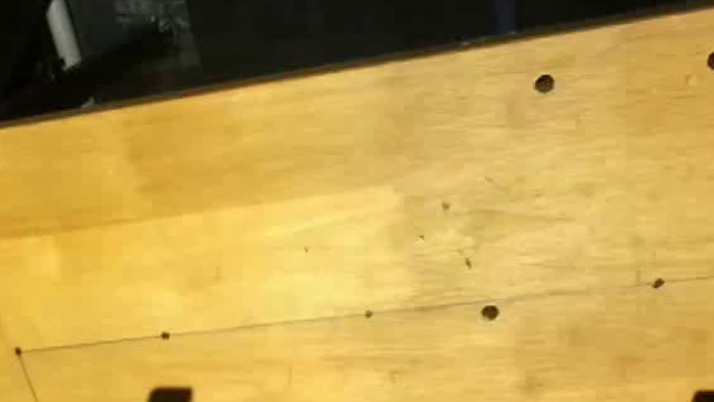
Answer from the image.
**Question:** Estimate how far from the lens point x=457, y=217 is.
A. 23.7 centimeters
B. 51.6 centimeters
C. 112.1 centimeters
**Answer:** B.

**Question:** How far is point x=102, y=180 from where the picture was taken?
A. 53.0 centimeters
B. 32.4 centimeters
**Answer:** A.

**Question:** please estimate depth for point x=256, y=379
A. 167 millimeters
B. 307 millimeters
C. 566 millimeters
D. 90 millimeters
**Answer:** C.

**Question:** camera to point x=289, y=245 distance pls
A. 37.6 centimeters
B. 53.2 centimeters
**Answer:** B.

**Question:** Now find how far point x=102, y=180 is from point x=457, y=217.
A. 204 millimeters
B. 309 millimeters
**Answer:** A.

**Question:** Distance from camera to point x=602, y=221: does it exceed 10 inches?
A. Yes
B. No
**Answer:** A.

